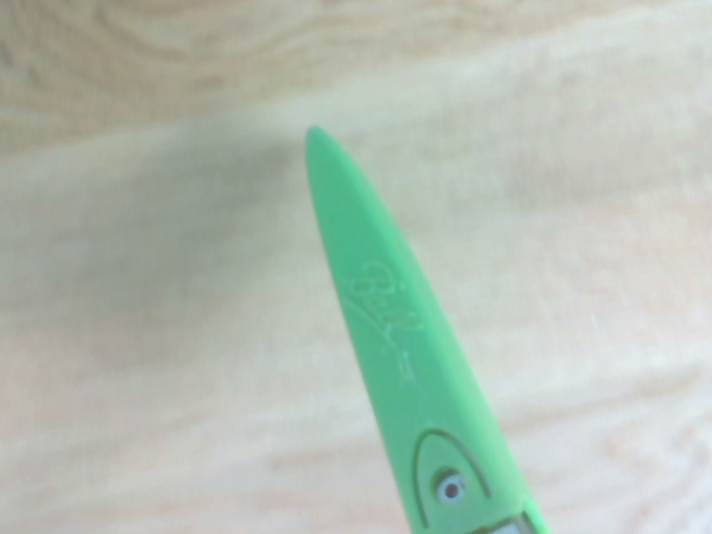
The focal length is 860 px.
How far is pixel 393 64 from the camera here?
0.783 feet

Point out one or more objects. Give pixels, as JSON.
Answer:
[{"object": "green blade cover", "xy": [400, 341]}]

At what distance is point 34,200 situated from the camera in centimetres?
23.9

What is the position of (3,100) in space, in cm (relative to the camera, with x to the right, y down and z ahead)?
(-9.8, -4.7, 23.8)

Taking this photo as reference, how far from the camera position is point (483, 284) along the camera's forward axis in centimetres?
24.0

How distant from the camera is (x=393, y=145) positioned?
0.24 metres

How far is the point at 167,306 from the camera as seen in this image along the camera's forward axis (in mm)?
239

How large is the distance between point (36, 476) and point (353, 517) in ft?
0.29

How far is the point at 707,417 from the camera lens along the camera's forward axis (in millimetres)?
241

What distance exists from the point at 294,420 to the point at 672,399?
10.3 centimetres

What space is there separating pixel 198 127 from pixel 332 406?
8.6cm

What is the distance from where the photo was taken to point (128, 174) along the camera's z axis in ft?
0.78

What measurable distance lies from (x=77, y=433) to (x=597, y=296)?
0.485 feet

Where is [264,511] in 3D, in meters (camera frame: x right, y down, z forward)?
(-0.025, 0.067, 0.240)

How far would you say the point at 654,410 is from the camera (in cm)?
24.1
